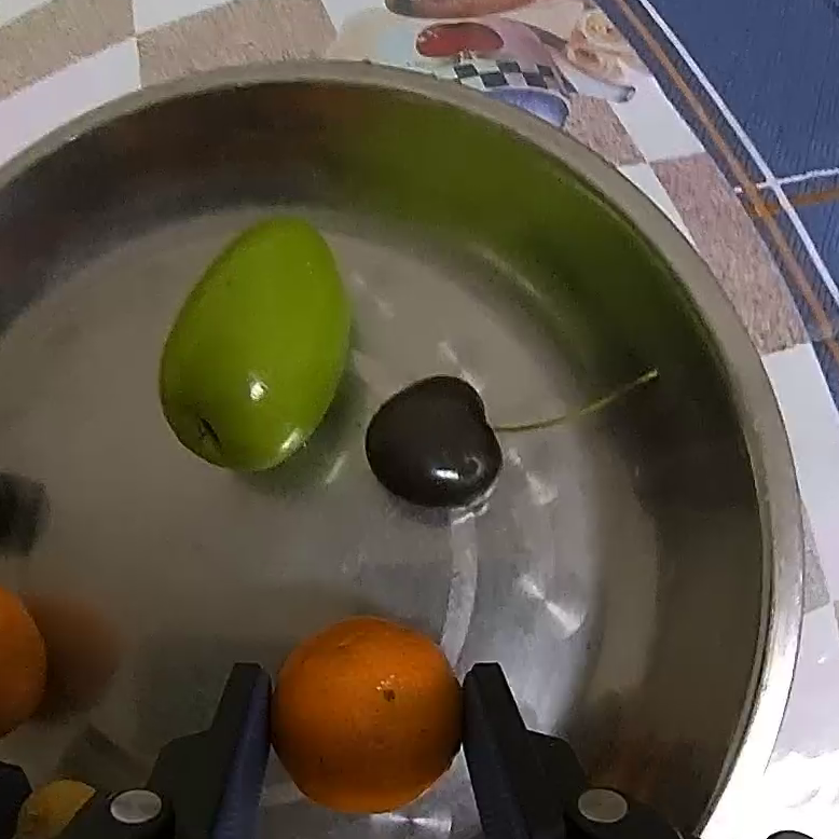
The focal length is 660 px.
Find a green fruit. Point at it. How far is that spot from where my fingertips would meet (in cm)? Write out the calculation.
Where the fingertips would meet: at (364, 697), depth ≈ 12.9 cm
Green fruit: at (261, 345), depth ≈ 12.1 cm
Ahead = object depth - fingertip depth = 12.1 - 12.9 = -0.8 cm
Right of the fingertips ≈ -2.0 cm
Down from the fingertips ≈ -6.8 cm
Straight-line distance = √(ahead² + right² + down²) = √((-0.8)² + (-2.0)² + (-6.8)²) = 7.1 cm
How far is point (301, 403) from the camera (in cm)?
12.6
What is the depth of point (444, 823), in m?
0.14
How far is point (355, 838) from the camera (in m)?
0.14
